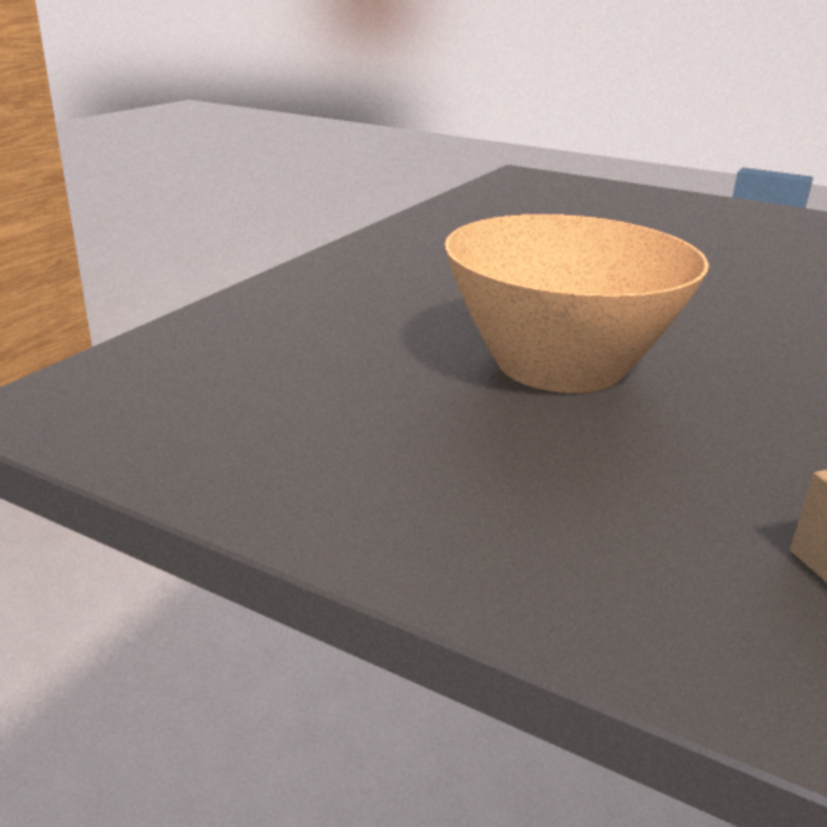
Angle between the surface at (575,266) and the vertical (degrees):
26 deg
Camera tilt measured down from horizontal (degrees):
29 deg
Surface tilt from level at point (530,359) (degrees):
61 deg
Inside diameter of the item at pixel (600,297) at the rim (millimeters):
156mm
